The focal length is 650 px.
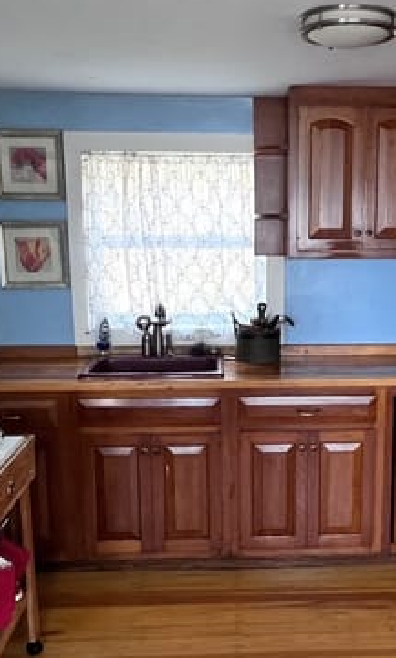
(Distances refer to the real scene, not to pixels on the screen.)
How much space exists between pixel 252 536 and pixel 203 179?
1.70 metres

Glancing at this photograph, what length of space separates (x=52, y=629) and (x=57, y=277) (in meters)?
1.59

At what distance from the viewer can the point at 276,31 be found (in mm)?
2079

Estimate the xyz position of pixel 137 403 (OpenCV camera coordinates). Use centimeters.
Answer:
(-25, 32, 281)

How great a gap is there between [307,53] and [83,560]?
2310mm

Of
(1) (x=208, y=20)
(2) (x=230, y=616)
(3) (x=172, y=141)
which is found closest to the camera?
(1) (x=208, y=20)

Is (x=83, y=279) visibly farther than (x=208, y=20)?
Yes

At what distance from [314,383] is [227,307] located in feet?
2.29

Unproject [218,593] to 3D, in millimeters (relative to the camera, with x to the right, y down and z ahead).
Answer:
(89, 1140, 2800)

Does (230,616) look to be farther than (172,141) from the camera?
No

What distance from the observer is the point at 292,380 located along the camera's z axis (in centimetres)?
283

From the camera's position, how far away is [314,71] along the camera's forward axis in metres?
2.62

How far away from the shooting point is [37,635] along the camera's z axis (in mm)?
2458

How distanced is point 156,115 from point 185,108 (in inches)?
5.7

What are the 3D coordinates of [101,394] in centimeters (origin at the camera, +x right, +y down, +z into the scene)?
(-41, 28, 281)

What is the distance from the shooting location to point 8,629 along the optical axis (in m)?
2.16

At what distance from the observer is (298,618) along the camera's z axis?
260 cm

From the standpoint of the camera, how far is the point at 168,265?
3256mm

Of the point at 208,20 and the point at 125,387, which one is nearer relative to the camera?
the point at 208,20

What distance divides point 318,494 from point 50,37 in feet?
6.91

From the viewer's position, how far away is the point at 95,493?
2.89 m

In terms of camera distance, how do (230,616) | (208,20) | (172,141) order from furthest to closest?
1. (172,141)
2. (230,616)
3. (208,20)

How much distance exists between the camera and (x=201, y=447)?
2850 millimetres
